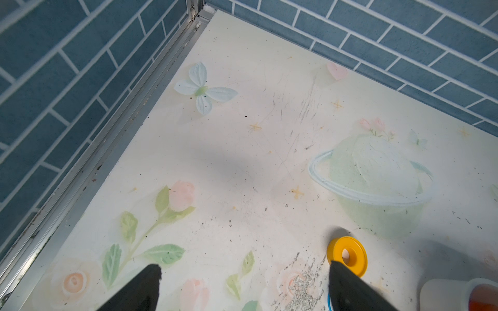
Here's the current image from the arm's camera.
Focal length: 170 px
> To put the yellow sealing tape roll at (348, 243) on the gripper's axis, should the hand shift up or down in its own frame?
down
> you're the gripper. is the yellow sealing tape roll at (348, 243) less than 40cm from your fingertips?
yes
